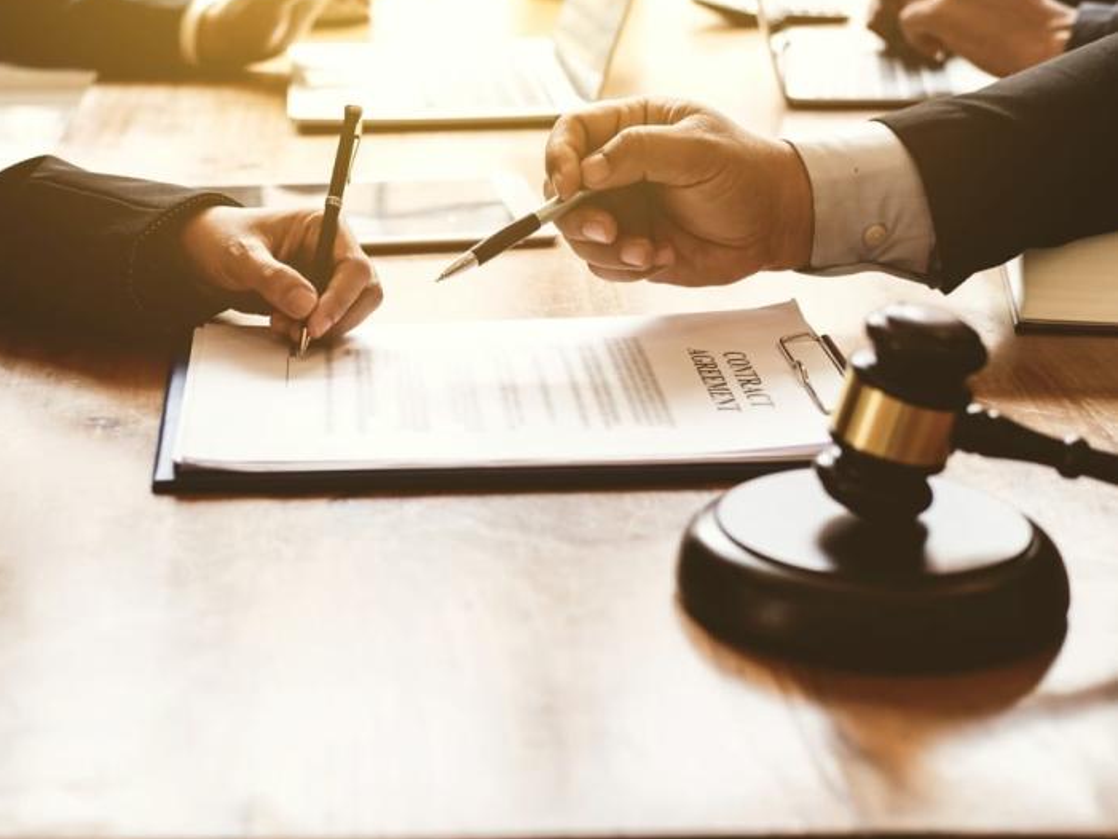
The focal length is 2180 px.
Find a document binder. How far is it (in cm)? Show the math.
Location: (176, 476)
Opposite edges: (152, 480), (826, 413)
Size in the image = √((826 − 152)² + (480 − 413)²) = 677 px
Real size ≈ 29.0 cm
Depth = focal length × real size ÷ size in the image = 2180 × 29.0 ÷ 677 = 93.4 cm
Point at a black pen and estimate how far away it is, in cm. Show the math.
Location: (334, 208)
Opposite edges: (302, 354), (356, 106)
Size in the image = √((356 − 302)² + (354 − 106)²) = 254 px
Real size ≈ 12.9 cm
Depth = focal length × real size ÷ size in the image = 2180 × 12.9 ÷ 254 = 110.7 cm
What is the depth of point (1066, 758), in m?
0.784
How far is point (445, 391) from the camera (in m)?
1.004
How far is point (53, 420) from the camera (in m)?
0.996
